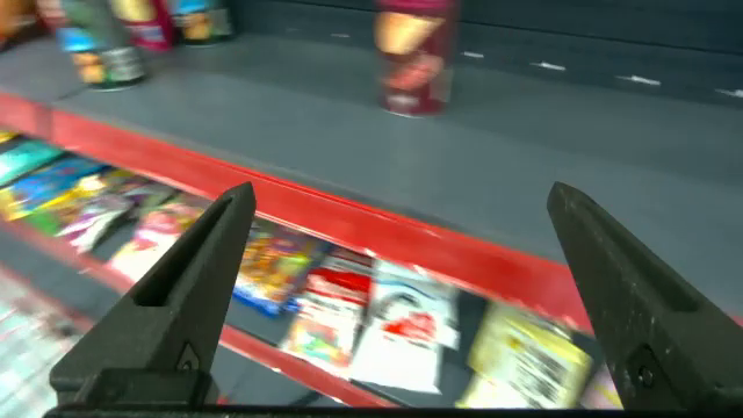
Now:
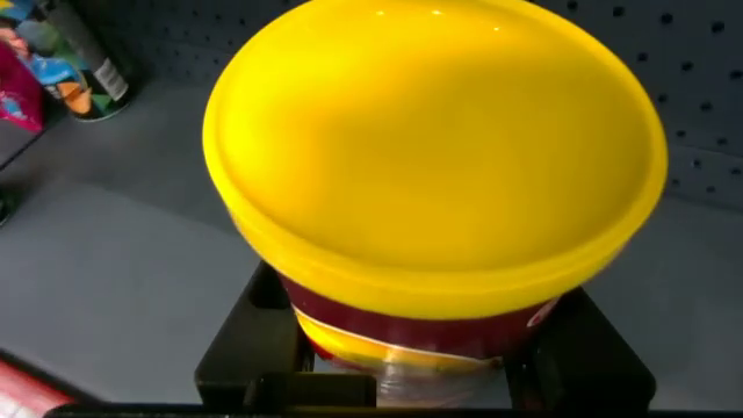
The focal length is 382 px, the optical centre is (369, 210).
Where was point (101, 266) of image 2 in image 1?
[213, 99]
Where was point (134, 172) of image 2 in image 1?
[233, 67]
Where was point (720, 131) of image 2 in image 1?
[616, 24]
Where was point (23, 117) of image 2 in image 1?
[161, 39]
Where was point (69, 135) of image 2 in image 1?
[188, 52]
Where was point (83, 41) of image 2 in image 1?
out of view
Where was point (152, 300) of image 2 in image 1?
[248, 111]
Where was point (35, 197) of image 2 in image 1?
[167, 74]
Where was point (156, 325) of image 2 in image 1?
[251, 119]
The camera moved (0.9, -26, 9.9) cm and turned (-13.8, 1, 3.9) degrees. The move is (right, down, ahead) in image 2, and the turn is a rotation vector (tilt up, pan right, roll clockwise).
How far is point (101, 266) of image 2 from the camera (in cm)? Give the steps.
Same point in image 1: (213, 99)
Lens distortion: small
With the camera's turn undone = (213, 99) rotated by (13.8, -1, -3.9) degrees = (177, 1)
Parallax in y = 1 − 266 = -265 px
Pixels from centre = 1 − 210 = -209 px
Depth = (focal length × move down − pixels from centre × move ahead) / parallax = (382 × (-26) − (-209) × 9.9) / (-265) = (-9932 − (-2069.1)) / (-265) = -7862.9 / (-265) = 29.7 cm
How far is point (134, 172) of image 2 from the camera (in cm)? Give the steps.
Same point in image 1: (233, 67)
Lens distortion: small
With the camera's turn undone = (233, 67) rotated by (13.8, -1, -3.9) degrees = (193, -40)
Parallax in y = -40 − 172 = -212 px
Pixels from centre = -40 − 210 = -250 px
Depth = (focal length × move down − pixels from centre × move ahead) / parallax = (382 × (-26) − (-250) × 9.9) / (-212) = (-9932 − (-2475)) / (-212) = -7457 / (-212) = 35.2 cm
